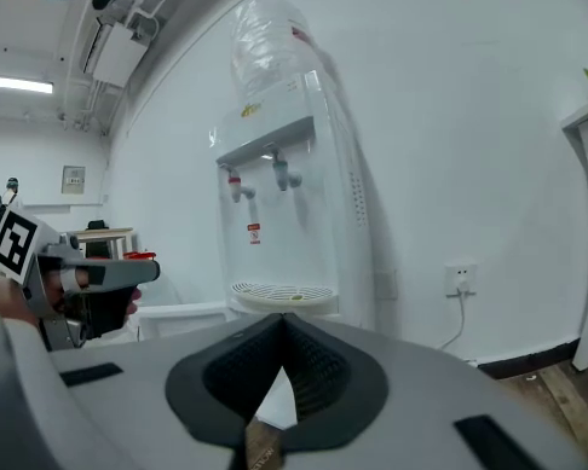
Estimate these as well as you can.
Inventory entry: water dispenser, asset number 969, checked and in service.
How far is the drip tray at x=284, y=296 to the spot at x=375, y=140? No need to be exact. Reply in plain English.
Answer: The drip tray at x=284, y=296 and the spot at x=375, y=140 are 0.49 m apart.
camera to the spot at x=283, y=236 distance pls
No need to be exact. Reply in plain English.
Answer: The scene depth at the spot at x=283, y=236 is 0.35 m.
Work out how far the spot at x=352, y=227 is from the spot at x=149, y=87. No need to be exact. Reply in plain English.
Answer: Straight-line distance, the spot at x=352, y=227 to the spot at x=149, y=87: 2.65 m.
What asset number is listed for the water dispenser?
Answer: Asset number 969
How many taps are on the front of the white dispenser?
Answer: There are two taps on the front of the dispenser.
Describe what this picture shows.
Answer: A white water dispenser with a plastic-wrapped bottle on top stands against a white wall, with gripper fingers in the foreground and another hand-held device at the left.
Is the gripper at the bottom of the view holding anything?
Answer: No object is clearly held in the gripper, whose dark fingers are at the bottom of the view.
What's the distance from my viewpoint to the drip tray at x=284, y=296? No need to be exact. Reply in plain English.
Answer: From the lens, the drip tray at x=284, y=296 is about 0.30 m away.
